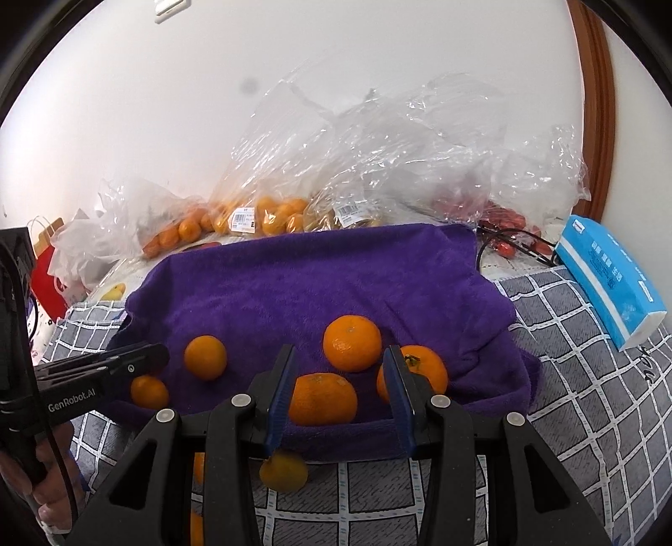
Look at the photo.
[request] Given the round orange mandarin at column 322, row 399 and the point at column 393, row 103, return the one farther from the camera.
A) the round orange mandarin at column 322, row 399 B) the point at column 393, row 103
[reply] B
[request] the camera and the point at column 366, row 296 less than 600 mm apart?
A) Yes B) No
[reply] A
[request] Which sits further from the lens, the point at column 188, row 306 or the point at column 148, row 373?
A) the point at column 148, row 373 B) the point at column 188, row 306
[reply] B
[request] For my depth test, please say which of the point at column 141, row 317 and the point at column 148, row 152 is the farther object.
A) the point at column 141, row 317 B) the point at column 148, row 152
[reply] B
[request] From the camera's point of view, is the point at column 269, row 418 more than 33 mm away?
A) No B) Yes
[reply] B
